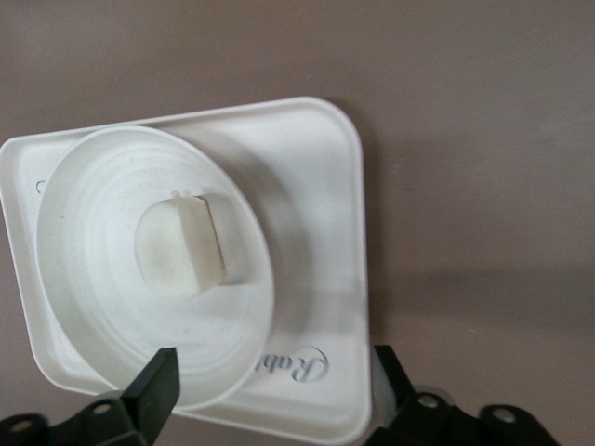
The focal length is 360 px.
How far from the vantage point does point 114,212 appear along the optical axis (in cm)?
27.9

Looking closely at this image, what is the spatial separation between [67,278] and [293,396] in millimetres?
219

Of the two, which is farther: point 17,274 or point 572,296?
point 17,274

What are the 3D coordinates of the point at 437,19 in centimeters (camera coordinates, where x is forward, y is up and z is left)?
(18.4, 10.6, -7.1)

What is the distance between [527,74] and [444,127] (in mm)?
44

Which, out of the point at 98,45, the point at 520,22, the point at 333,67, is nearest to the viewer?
the point at 520,22

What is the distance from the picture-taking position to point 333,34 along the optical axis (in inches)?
7.99

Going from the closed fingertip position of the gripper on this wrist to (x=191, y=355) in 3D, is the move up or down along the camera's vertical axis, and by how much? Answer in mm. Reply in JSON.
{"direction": "down", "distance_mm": 42}

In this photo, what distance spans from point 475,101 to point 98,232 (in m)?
0.284

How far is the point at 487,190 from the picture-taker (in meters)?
0.190

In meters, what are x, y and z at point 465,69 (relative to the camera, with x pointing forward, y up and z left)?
(0.184, 0.080, -0.085)

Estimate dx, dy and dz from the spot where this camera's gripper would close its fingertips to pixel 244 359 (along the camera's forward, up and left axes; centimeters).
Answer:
(9.5, -3.7, 2.9)

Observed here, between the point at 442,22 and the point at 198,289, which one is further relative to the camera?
the point at 198,289

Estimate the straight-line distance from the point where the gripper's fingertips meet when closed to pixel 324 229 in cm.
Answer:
8.6

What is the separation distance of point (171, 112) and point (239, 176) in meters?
0.069

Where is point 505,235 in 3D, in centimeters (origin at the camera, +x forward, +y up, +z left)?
(19.1, -0.6, -11.0)

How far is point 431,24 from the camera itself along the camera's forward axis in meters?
0.185

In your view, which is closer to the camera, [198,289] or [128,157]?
[198,289]

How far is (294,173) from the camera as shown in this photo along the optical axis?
8.77 inches

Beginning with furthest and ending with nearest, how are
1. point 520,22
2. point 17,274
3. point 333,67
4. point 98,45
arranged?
point 17,274
point 98,45
point 333,67
point 520,22

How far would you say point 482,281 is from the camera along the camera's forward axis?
199mm

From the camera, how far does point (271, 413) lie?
0.851ft

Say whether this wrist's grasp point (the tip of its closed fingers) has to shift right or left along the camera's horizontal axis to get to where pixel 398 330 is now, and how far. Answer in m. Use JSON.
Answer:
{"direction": "right", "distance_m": 0.071}

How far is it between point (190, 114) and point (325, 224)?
11.5 centimetres

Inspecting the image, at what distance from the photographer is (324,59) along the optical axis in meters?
0.207

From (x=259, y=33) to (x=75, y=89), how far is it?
159 mm

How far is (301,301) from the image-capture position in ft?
0.779
